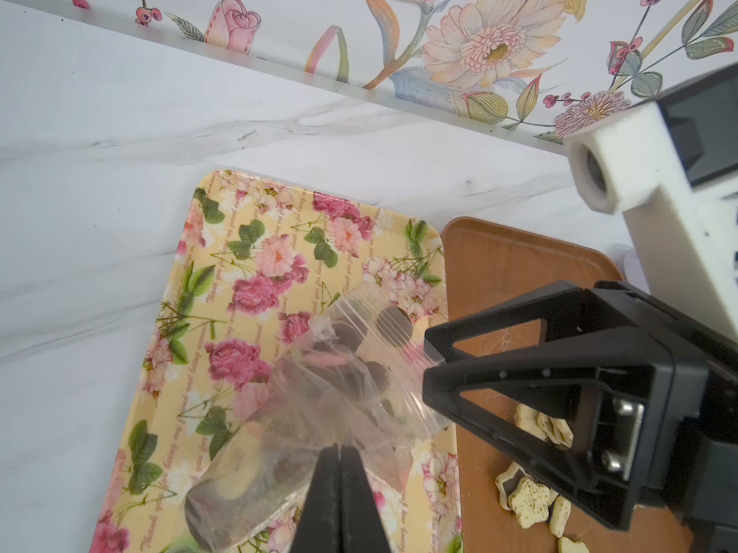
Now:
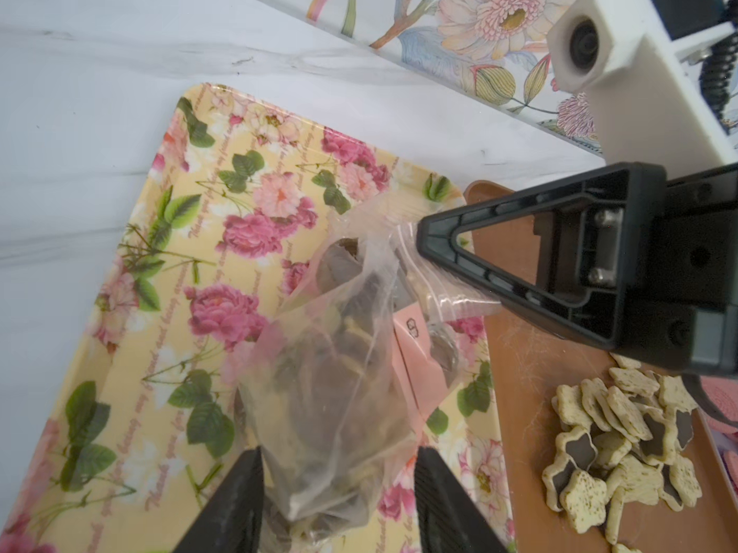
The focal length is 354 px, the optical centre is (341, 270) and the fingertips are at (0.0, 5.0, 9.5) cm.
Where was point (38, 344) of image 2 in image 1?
[108, 394]
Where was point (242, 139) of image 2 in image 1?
[246, 210]
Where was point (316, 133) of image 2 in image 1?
[307, 197]
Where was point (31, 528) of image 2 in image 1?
[113, 518]
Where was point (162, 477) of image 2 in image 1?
[193, 485]
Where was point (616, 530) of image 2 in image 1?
[561, 526]
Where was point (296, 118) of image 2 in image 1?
[289, 187]
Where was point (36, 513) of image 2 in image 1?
[115, 509]
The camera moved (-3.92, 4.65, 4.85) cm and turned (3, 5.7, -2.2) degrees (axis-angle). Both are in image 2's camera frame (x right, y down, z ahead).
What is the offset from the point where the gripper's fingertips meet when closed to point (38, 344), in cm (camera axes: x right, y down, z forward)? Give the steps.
In image 1: (108, 394)
Lens distortion: small, but non-square pixels can throw off triangulation
Estimated depth ~ 14.8 cm
Right of the camera ~ -12.7 cm
Down from the camera ~ 2.9 cm
From the fingertips = (right, down, depth) - fingertips = (-12.7, 2.9, 14.8) - (0.0, 5.0, 9.5) = (-12.7, -2.1, 5.3) cm
Between the fingers? no
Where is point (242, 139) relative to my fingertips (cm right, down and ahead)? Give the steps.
In image 1: (246, 210)
Lens distortion: small
Corrected for the turn = (246, 210) rotated by (-3, -5.7, 2.2) degrees = (210, 223)
Shift in y = 223 - 139 = 84 px
Pixels from centre = 223 - 270 = -47 px
Depth = (focal length * move down - pixels from centre * move ahead) / shift = (354 * 4.65 - (-47) * 4.85) / 84 = (1646.1 - (-227.95)) / 84 = 1874.05 / 84 = 22.3 cm
Right of the camera ~ -6.3 cm
Down from the camera ~ -7.8 cm
From the fingertips = (right, down, depth) - fingertips = (-6.3, -7.8, 22.3) - (0.0, 5.0, 9.5) = (-6.3, -12.8, 12.8) cm
Between the fingers? no
